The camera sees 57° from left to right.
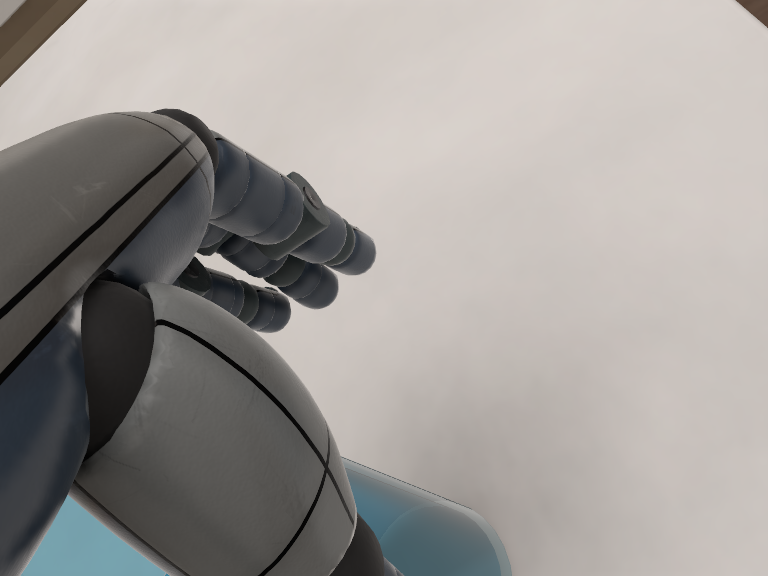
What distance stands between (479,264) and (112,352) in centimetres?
23.1

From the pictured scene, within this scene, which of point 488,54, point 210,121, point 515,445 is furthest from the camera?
point 210,121

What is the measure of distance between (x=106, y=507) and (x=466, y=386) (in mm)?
205

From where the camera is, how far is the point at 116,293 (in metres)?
0.083

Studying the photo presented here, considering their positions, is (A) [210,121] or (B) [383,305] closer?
(B) [383,305]

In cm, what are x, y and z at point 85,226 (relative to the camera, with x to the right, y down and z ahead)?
(-3.6, -0.7, 8.4)

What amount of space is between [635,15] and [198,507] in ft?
0.973

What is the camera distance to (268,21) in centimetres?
49.2

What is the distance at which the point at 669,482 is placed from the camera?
0.219 meters

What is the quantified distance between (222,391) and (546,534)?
18.2 cm

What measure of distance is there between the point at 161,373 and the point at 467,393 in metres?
0.205

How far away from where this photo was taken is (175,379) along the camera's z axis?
0.079 m

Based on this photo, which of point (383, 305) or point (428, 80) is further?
point (428, 80)

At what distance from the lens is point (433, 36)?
380 mm

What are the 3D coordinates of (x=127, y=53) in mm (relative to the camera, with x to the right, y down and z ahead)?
(-223, -204, 613)

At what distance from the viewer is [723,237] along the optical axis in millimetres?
242

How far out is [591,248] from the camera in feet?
0.884

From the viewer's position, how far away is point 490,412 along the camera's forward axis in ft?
0.868

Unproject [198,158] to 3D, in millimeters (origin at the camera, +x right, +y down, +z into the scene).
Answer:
(-30, -21, 115)

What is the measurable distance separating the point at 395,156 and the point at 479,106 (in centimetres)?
4.9

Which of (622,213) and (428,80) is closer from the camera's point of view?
(622,213)

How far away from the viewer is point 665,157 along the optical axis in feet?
0.879

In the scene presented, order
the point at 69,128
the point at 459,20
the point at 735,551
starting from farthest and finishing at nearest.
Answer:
1. the point at 459,20
2. the point at 735,551
3. the point at 69,128
